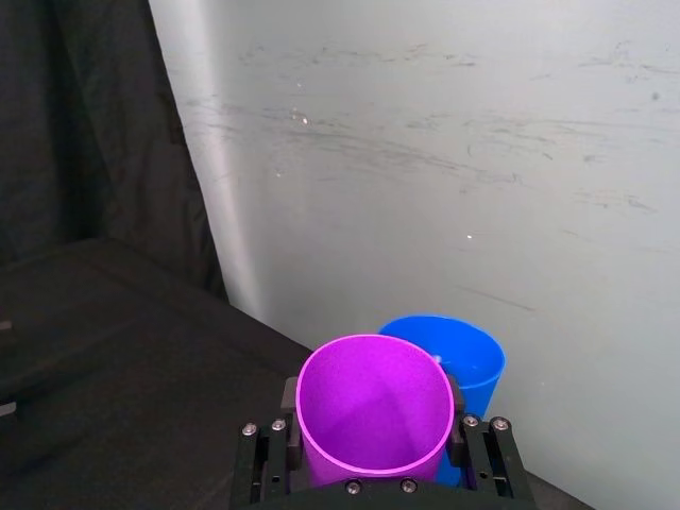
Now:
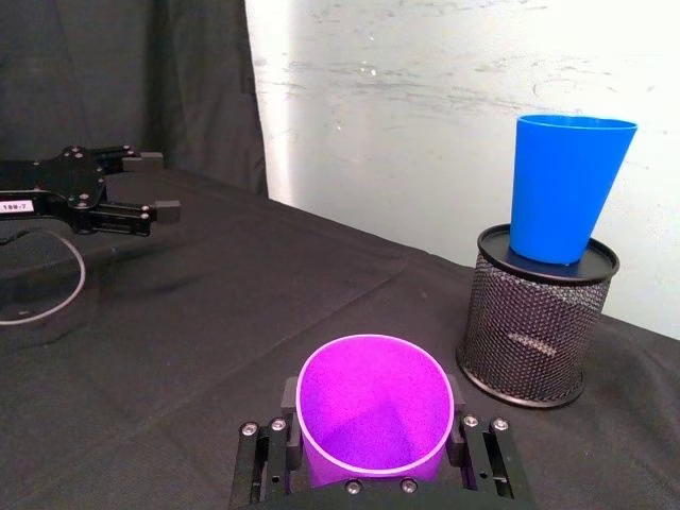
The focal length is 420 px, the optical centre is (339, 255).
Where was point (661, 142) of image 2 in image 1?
[602, 215]
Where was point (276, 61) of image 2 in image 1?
[208, 102]
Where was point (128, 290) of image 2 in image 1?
out of view
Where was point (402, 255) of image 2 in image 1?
hidden
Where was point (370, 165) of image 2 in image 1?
[313, 215]
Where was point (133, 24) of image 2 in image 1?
[30, 93]
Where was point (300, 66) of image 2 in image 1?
[232, 109]
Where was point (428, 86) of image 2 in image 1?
[361, 139]
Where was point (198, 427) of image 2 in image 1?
out of view
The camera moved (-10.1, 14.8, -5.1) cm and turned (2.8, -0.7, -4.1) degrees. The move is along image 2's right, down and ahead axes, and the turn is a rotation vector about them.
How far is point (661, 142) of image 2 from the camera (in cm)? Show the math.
Match in image 1: (602, 215)
Lens distortion: small
Corrected for the turn = (602, 215) rotated by (-2.8, 0.7, 4.1) degrees = (610, 255)
Shift in y = 255 - 142 = 113 px
Pixels from centre = 255 - 255 = 0 px
Depth = (focal length · move down - pixels from centre · move ahead) / shift = (420 · 14.8 - 0 · (-5.1)) / 113 = (6216 - 0) / 113 = 6216 / 113 = 55.0 cm
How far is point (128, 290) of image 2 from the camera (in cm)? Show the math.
Match in image 1: out of view, so can't triangulate
Estimated depth ≈ 40.0 cm
